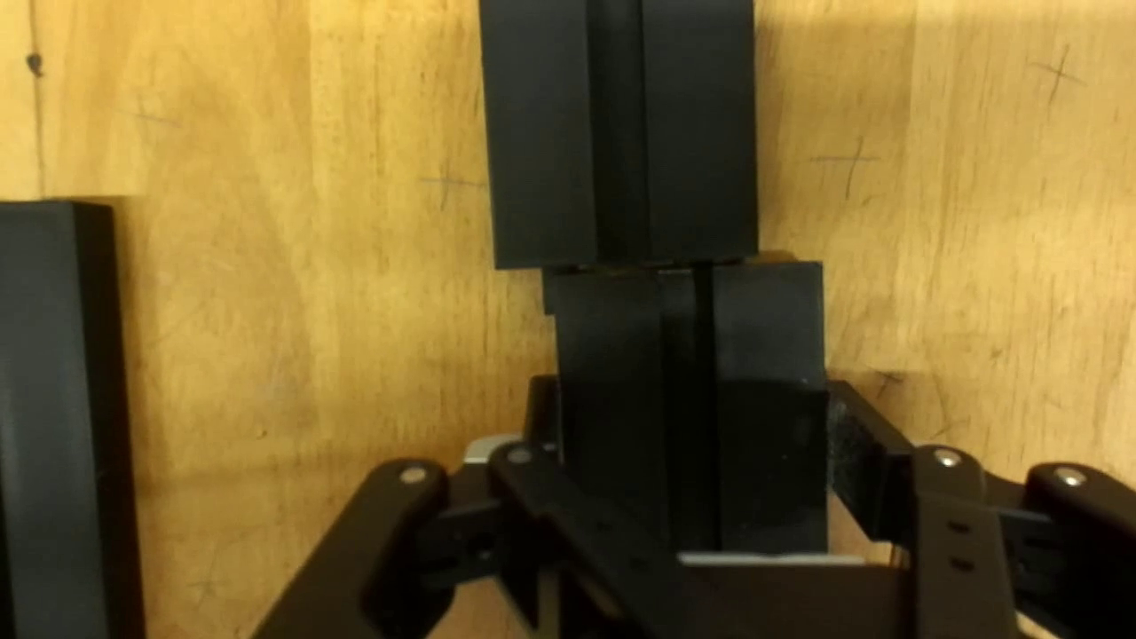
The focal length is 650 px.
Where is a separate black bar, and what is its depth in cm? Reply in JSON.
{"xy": [696, 32], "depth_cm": 14.4}
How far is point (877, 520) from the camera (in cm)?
13.4
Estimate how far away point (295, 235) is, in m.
0.175
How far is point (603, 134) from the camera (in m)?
0.150
